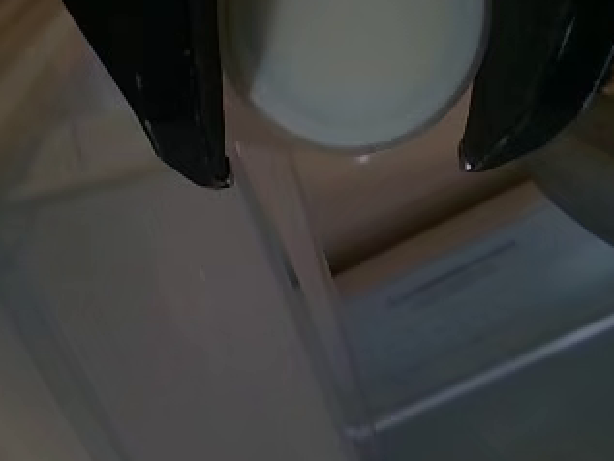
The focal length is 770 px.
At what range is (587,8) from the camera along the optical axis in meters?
0.080

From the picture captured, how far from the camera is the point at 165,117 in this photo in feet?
0.299

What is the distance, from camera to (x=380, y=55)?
0.309 feet

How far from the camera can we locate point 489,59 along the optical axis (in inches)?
4.19

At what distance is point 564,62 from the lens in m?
0.088

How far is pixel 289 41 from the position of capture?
0.306ft

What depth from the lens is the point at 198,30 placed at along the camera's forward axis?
0.262ft

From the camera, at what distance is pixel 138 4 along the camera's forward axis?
0.245ft
